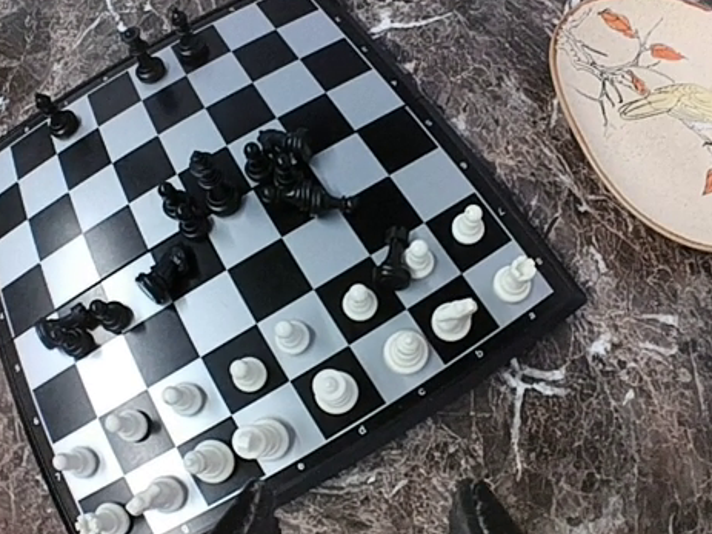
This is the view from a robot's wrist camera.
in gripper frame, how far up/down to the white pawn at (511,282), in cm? 3.2 cm down
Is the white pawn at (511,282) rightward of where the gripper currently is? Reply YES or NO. YES
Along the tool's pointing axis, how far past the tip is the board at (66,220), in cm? 18.2 cm
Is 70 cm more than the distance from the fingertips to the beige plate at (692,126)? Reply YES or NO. YES
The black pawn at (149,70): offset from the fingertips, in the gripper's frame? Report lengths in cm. 13.3 cm left, 5.2 cm up, 25.0 cm forward
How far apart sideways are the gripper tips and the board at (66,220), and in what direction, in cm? 16.9 cm left
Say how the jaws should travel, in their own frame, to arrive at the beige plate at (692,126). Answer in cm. 20.6 cm right, 2.8 cm up, 22.3 cm forward
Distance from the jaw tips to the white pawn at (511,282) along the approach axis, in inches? 5.5 in
